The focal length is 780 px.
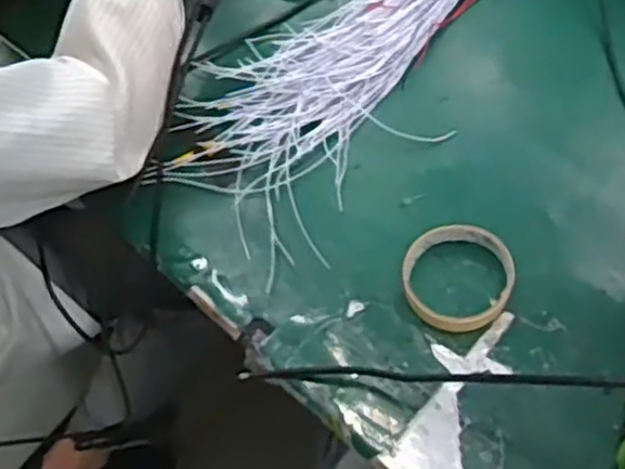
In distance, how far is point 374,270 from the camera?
613 mm

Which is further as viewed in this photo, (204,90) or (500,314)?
(204,90)

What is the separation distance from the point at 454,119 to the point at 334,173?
11.8 centimetres

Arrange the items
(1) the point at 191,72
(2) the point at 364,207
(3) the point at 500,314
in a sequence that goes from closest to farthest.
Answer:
(3) the point at 500,314, (2) the point at 364,207, (1) the point at 191,72

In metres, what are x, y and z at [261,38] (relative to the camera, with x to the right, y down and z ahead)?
(-0.046, -0.181, 0.714)

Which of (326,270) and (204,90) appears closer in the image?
(326,270)

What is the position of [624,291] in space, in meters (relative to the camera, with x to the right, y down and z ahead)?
(0.236, 0.043, 0.579)

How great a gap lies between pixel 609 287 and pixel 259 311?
0.875ft

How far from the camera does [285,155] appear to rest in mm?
665

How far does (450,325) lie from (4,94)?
1.149 ft

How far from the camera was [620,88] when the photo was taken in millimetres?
671

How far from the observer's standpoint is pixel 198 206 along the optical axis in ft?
2.133

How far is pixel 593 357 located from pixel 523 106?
0.237 metres

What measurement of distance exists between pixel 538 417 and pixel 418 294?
12.6 centimetres

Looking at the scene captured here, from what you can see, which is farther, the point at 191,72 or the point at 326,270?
the point at 191,72

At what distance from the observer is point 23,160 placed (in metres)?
0.550

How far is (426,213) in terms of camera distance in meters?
0.629

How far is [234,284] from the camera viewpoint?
0.627 metres

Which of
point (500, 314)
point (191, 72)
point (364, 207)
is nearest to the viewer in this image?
point (500, 314)

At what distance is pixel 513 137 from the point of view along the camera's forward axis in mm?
664

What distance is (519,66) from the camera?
27.85 inches

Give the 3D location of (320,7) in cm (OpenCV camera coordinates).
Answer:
(0.8, -22.0, 74.2)

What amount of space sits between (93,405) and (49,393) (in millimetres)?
235
